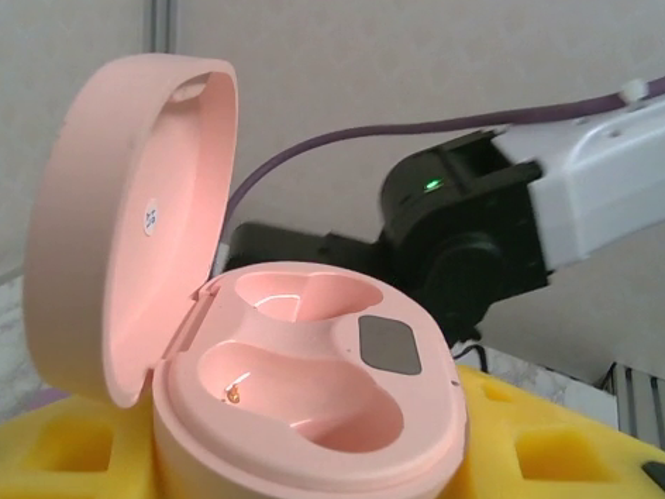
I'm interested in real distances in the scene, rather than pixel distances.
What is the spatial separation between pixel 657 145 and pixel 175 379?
24.1cm

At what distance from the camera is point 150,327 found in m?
0.074

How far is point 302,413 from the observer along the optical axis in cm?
6.5

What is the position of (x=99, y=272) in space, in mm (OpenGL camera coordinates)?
(-22, -2, -51)

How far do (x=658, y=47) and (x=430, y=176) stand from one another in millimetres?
472

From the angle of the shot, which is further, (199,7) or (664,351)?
(199,7)

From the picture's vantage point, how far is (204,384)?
61mm

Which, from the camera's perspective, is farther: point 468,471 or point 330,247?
point 330,247

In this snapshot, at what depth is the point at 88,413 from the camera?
66mm

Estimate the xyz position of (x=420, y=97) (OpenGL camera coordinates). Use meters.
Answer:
(0.111, 0.193, -0.702)

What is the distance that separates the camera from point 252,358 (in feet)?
0.223

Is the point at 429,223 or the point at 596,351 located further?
the point at 596,351

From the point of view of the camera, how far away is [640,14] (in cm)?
57.8

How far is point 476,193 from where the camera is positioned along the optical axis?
0.771 ft

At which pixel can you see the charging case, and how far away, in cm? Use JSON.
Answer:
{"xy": [316, 420], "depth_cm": 6.4}

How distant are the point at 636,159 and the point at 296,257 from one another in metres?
0.156

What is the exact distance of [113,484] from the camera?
5.4 centimetres

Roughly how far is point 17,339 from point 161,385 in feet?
2.001
